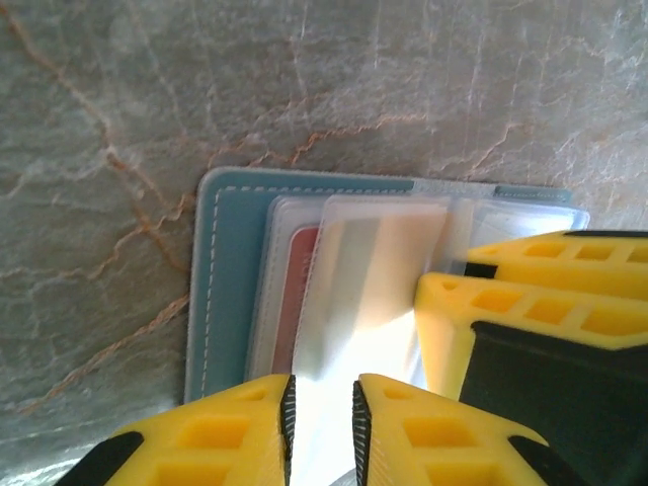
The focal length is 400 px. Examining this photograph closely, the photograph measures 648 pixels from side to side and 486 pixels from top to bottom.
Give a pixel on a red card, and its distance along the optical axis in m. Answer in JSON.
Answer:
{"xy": [302, 293], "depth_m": 0.095}

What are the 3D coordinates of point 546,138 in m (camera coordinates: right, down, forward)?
(0.084, -0.039, 0.145)

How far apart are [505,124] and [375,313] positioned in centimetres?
7.5

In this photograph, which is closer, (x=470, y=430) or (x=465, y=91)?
(x=470, y=430)

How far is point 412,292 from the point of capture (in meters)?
0.12

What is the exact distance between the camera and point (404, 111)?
100mm

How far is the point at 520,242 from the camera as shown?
12.0 centimetres

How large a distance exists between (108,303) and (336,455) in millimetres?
90

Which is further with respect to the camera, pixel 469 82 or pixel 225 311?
pixel 469 82

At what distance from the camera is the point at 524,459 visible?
0.187ft

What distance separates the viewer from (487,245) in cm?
12.5

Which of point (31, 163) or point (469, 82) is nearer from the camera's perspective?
point (31, 163)

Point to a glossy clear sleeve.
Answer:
[375, 282]

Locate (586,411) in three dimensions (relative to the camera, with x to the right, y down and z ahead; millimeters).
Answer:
(47, 29, 69)

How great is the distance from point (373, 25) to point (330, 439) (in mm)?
115

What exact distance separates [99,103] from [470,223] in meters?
0.10

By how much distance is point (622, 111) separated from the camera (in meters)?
0.17

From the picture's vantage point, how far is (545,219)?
153 mm

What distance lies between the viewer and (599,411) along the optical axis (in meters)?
0.07
